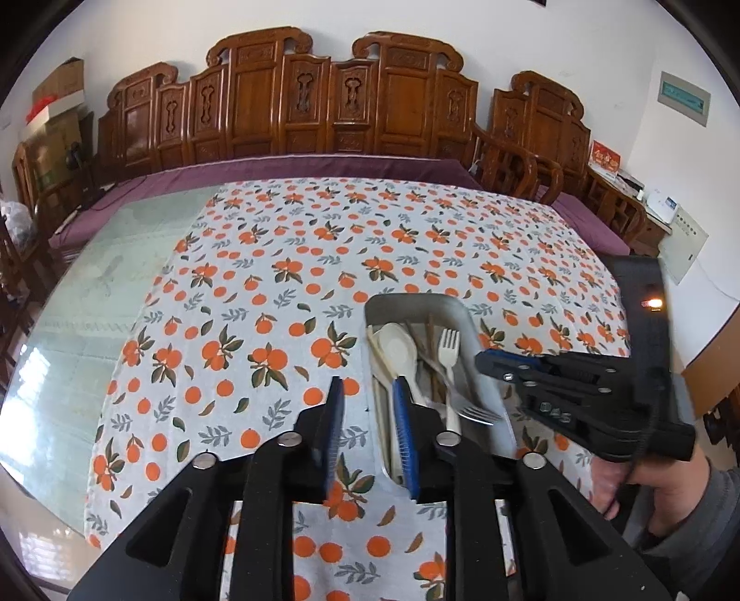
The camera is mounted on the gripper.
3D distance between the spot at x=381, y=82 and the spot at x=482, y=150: 564 millimetres.
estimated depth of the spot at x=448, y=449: 77 millimetres.
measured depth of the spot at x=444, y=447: 79 millimetres.
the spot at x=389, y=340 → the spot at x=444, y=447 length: 231 millimetres.
